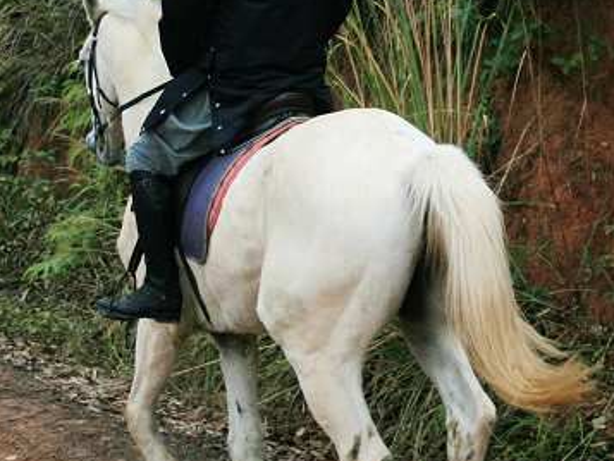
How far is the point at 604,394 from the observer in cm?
573

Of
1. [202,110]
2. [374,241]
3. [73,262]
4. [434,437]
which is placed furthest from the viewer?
[73,262]

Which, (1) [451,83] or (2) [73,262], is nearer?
(1) [451,83]

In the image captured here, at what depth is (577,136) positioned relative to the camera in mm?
6560

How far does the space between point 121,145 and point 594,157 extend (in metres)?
2.34

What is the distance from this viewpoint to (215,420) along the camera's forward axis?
666 centimetres

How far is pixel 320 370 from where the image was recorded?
14.1ft

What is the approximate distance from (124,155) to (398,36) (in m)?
1.60

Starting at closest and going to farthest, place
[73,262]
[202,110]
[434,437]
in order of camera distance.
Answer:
1. [202,110]
2. [434,437]
3. [73,262]

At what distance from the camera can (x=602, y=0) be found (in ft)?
21.7

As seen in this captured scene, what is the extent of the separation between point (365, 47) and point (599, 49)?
3.84 feet

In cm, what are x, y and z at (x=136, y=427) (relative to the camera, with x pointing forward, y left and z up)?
(520, 68, -78)

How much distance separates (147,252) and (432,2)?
7.60 ft

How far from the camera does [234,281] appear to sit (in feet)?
15.3

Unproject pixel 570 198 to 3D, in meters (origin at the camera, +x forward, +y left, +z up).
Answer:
(6.49, -1.28, 0.16)

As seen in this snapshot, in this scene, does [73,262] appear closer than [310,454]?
No

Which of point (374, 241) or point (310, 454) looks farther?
point (310, 454)

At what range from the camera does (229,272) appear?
184 inches

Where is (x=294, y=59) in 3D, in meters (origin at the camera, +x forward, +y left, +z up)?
(4.84, 0.04, 0.64)

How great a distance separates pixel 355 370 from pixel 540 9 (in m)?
3.20

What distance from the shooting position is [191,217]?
15.8ft

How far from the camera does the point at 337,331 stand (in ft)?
13.9

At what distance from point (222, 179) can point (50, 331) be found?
141 inches
